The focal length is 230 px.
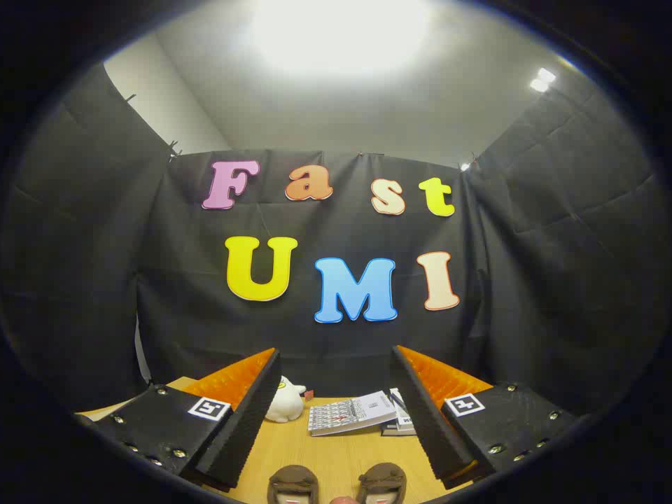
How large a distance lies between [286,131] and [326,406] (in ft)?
9.316

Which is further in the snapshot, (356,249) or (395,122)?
(395,122)

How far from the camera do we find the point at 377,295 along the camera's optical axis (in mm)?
951

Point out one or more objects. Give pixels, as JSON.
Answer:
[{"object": "wooden table", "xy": [335, 455]}]

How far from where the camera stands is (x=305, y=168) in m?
1.149

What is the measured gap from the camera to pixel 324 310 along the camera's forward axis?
91.7cm

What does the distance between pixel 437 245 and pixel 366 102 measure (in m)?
1.875

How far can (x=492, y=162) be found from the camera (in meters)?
0.932

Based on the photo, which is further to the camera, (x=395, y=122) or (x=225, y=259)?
(x=395, y=122)

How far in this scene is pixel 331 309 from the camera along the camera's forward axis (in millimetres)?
921

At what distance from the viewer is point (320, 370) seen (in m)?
0.827

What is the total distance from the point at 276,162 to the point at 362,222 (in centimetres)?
60.9

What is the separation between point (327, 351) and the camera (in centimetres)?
86.1

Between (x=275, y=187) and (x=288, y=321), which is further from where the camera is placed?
(x=275, y=187)

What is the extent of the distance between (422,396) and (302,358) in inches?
34.90

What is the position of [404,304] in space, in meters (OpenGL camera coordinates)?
(0.301, -0.259, -0.947)

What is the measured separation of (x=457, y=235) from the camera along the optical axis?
105.4 cm

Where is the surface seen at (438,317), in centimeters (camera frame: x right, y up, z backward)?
(46.2, -33.3, -92.3)
